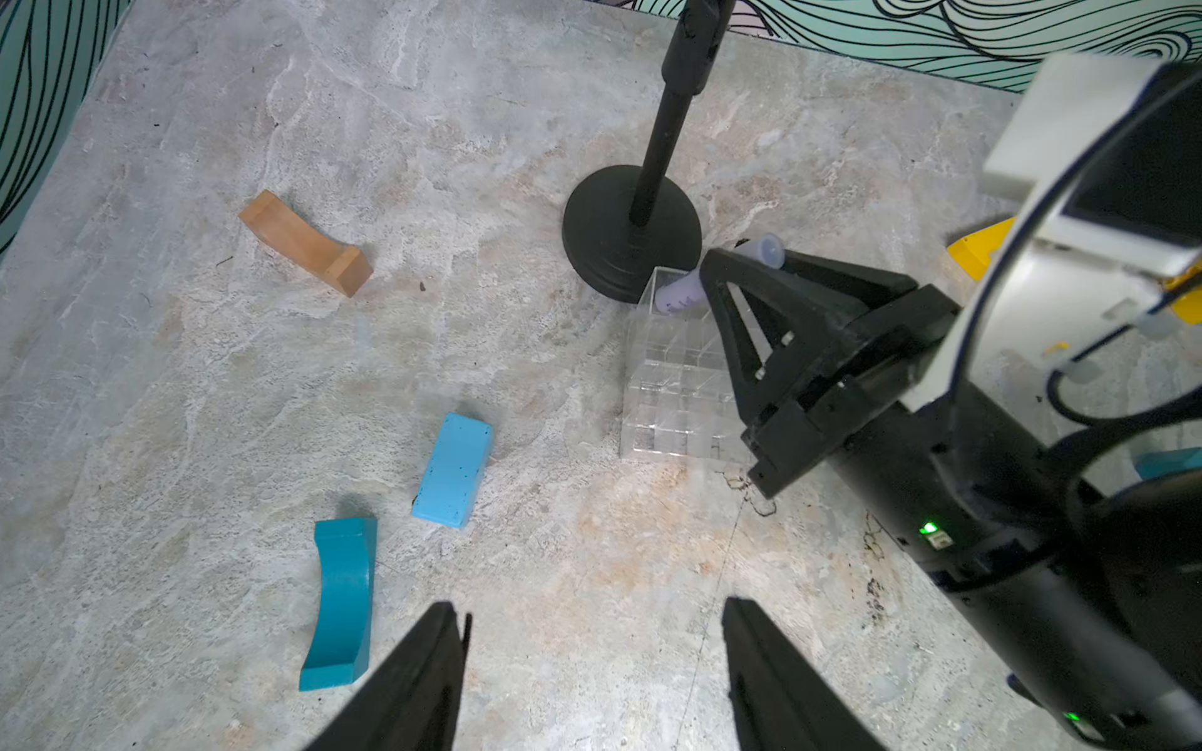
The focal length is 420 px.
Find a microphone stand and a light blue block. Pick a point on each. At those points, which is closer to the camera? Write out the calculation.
Microphone stand: pixel (630, 226), depth ≈ 32.0 cm
Light blue block: pixel (452, 470), depth ≈ 24.0 cm
Compare the depths: 24.0 < 32.0
Answer: light blue block
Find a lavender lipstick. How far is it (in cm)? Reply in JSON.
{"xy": [680, 295], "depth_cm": 23.7}
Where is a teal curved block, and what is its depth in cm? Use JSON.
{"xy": [342, 605], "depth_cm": 23.1}
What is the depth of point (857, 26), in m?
0.46
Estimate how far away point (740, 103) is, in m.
0.41
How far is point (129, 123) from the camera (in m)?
0.30
